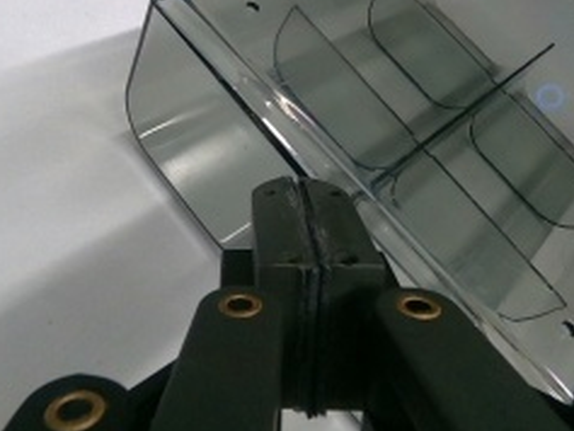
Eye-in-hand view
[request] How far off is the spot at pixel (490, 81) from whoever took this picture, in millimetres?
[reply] 245 millimetres
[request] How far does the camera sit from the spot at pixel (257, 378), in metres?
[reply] 0.059 metres
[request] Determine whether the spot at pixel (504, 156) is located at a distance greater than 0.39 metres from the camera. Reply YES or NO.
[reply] NO
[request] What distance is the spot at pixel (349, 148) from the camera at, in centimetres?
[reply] 18.3 centimetres
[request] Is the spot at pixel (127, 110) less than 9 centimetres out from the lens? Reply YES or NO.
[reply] NO
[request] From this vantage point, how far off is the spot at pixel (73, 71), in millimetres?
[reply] 149 millimetres
